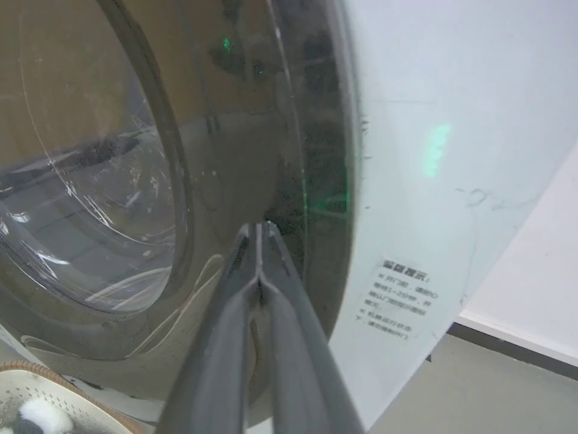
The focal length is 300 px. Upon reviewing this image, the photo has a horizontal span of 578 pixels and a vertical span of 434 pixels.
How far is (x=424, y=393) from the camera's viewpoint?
65.7cm

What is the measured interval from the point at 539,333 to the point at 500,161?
2.719 feet

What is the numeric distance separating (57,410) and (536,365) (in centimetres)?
101.5

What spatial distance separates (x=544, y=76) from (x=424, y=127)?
41 mm

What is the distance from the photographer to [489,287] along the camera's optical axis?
2.285ft

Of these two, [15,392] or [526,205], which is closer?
[526,205]

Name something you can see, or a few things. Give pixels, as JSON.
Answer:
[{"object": "see-through label", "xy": [403, 298]}]

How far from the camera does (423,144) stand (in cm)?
11.7

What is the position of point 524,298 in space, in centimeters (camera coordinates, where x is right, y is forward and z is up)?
(51.3, 68.8, -17.7)

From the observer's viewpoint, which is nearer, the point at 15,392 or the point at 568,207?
the point at 15,392

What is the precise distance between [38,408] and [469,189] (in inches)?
21.21

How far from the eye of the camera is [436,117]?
11.4 cm

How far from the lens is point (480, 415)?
64.2 cm

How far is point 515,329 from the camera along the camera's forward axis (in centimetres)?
73.0

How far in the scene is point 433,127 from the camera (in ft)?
0.378

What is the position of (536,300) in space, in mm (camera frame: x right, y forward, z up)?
(537, 683, -181)

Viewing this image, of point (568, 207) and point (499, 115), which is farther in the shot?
point (568, 207)

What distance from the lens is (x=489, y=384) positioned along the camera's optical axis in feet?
2.333
